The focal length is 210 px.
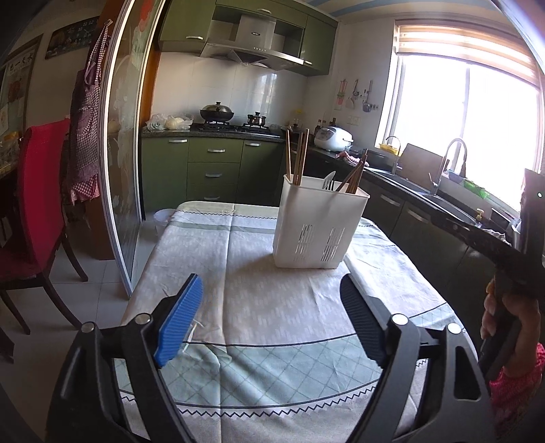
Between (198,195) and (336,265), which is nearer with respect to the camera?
(336,265)

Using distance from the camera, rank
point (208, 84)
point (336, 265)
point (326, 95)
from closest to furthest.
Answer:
point (336, 265), point (208, 84), point (326, 95)

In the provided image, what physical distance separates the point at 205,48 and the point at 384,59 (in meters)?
1.628

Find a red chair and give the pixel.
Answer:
[31,204]

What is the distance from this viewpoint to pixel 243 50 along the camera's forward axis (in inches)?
55.48

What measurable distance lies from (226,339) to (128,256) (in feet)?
3.686

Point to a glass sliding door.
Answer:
(123, 153)

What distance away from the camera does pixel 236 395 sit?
16.7 cm

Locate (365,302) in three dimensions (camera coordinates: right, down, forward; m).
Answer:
(0.042, 0.035, 0.082)

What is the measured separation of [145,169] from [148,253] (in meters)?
0.692

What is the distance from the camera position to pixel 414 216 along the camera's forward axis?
84.0 centimetres

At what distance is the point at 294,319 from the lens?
280 millimetres

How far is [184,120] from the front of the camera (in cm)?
166.1

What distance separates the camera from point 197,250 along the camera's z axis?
14.97 inches

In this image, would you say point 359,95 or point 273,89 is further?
point 273,89

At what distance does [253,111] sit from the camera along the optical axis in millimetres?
2109

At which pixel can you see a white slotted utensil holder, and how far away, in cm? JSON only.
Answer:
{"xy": [320, 222], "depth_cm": 33.6}

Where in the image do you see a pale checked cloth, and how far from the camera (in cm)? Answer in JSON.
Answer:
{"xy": [259, 307], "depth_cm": 29.1}

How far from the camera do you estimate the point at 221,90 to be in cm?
185.0

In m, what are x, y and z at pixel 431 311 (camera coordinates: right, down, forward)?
(0.326, 0.180, 0.305)

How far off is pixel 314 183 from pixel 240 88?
6.994 ft
